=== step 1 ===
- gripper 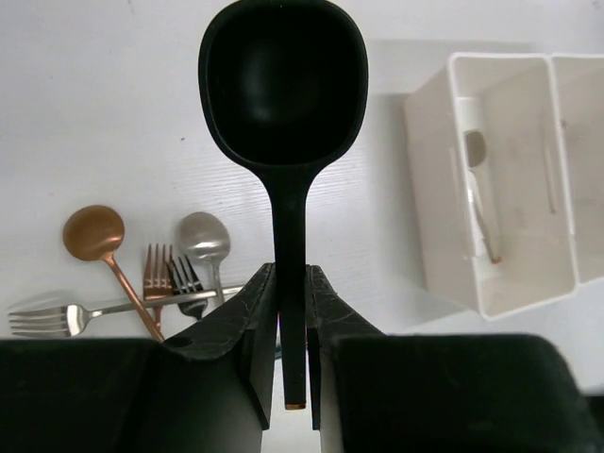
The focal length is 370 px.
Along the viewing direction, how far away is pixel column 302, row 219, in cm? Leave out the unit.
11.9
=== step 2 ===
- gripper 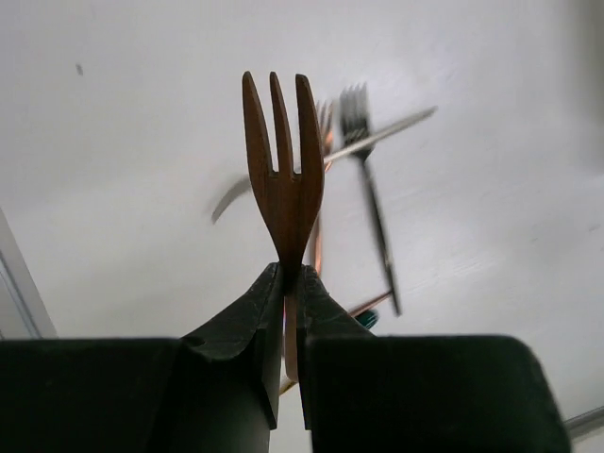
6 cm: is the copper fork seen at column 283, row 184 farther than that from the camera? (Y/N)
Y
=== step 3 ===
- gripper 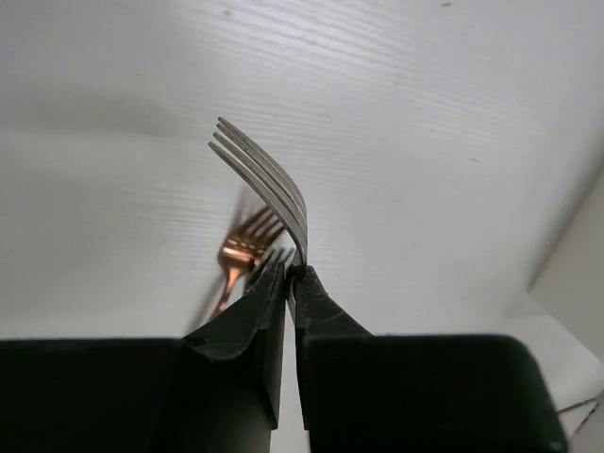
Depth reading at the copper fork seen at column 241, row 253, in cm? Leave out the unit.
21.2
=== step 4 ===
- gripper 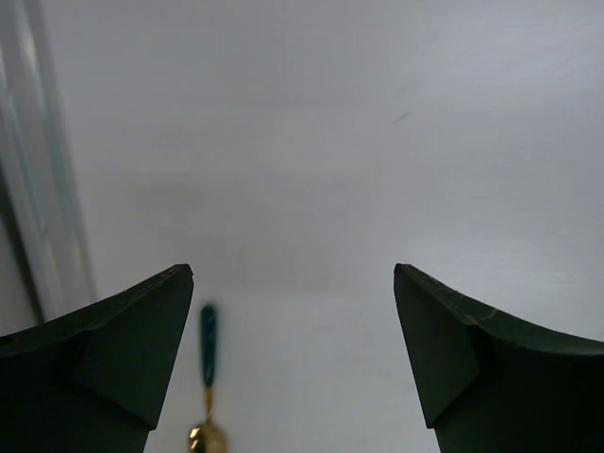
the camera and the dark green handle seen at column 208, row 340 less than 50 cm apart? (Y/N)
Y
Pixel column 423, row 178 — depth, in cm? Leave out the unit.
26.1
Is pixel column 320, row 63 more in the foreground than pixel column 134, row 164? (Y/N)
Y
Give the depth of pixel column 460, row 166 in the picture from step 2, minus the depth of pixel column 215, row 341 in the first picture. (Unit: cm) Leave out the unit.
27.9
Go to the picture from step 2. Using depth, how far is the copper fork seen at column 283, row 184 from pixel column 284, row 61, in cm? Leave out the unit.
23.3
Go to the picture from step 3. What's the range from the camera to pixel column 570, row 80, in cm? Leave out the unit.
25.6
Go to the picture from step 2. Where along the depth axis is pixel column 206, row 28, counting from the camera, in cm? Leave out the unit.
30.6
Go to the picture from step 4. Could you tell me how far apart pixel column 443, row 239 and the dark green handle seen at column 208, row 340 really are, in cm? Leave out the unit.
21.7
